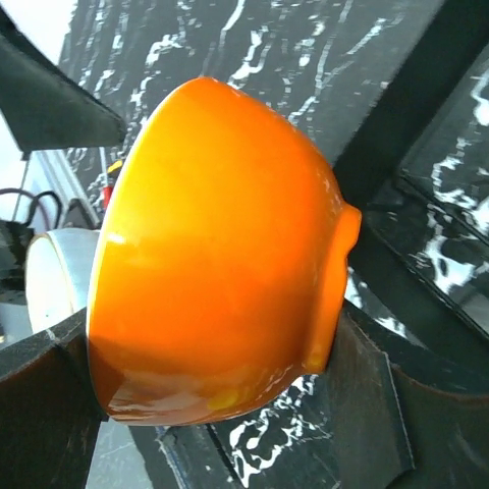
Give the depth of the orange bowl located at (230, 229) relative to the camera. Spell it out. Four inches
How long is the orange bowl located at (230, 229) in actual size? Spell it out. Four inches
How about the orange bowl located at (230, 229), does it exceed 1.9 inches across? Yes
